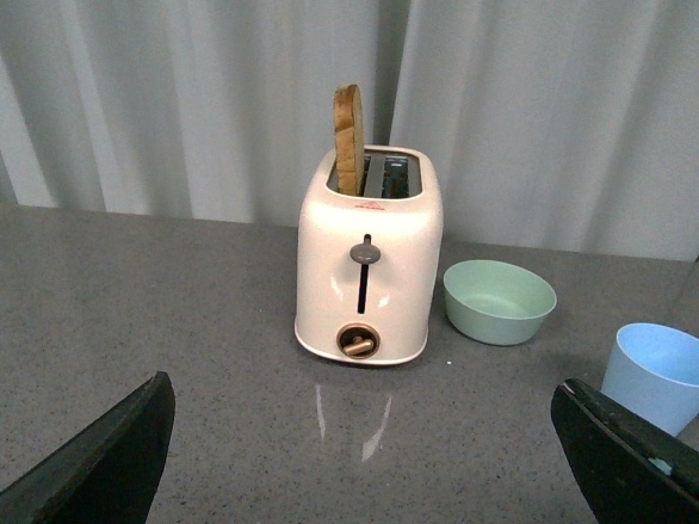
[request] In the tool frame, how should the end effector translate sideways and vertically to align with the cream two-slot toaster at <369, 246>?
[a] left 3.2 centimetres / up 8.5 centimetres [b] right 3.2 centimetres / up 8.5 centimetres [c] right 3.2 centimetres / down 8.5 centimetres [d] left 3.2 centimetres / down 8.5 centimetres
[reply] c
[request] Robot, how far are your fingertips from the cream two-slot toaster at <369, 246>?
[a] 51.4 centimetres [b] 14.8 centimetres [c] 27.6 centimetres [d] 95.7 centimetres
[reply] c
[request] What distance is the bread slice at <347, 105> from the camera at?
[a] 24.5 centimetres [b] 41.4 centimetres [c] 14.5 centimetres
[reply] b
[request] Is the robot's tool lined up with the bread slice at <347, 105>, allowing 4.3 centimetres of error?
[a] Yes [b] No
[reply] a
